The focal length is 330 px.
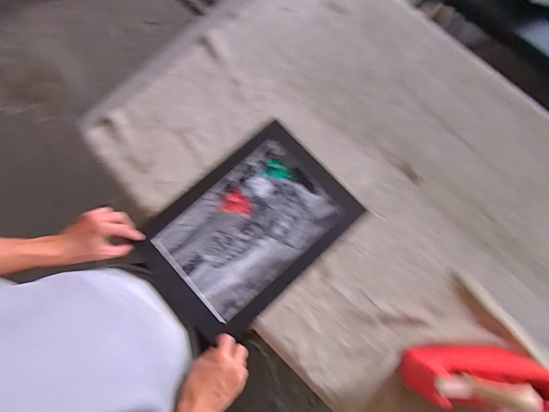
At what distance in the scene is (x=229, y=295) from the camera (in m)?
0.58

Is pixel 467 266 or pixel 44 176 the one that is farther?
pixel 44 176

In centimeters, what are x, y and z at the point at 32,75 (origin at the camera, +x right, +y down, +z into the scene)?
(-116.9, -63.1, 157.1)

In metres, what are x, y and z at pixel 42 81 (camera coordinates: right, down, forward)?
(-1.108, -0.597, 1.558)

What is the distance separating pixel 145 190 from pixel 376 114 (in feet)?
1.59

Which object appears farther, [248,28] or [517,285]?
[248,28]

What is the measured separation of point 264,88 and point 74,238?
1.459ft

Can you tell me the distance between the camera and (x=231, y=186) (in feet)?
2.05

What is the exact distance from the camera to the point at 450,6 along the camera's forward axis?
3.042 ft

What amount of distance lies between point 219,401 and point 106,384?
0.654 feet

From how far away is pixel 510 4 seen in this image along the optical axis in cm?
86.9

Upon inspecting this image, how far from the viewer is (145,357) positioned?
1.351 feet

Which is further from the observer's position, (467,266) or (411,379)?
(467,266)

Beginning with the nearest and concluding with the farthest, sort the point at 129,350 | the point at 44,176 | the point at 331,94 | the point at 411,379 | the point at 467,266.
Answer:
the point at 129,350 → the point at 411,379 → the point at 467,266 → the point at 331,94 → the point at 44,176

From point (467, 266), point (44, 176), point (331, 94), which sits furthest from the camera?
point (44, 176)

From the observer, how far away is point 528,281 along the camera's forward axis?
0.62 meters

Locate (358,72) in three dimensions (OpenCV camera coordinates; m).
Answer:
(0.174, -0.278, 0.676)

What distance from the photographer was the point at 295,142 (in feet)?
2.13

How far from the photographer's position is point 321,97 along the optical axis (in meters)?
0.67

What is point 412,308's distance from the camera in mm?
581

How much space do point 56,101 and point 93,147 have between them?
1.18 meters

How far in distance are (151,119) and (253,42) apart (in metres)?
0.27

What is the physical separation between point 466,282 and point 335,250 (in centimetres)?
23.6
